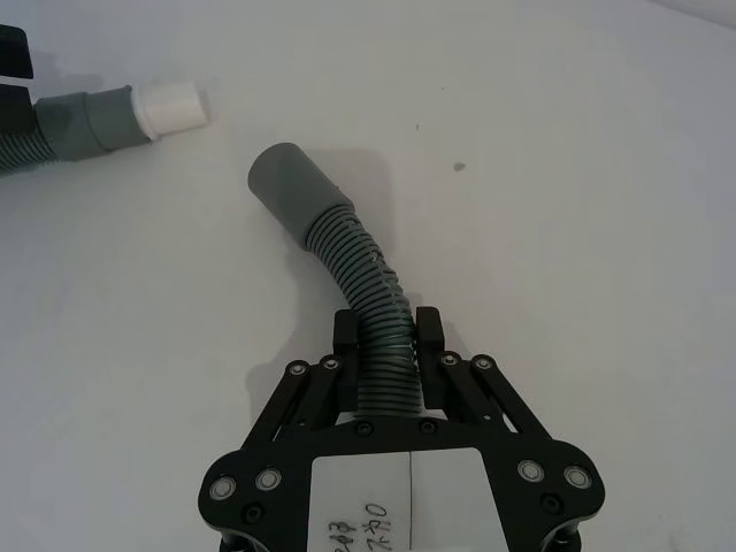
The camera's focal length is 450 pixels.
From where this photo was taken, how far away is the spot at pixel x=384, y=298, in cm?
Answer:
16.0 centimeters.
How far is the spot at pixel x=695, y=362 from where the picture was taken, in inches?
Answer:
I'd estimate 6.1 inches.
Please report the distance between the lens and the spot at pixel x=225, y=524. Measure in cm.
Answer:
Its depth is about 9.2 centimeters.
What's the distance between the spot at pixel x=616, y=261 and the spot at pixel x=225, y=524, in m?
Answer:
roughly 0.155 meters
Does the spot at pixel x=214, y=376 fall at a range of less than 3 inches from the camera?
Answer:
no
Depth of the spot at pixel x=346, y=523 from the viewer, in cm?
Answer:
It's roughly 8.8 centimeters from the lens.
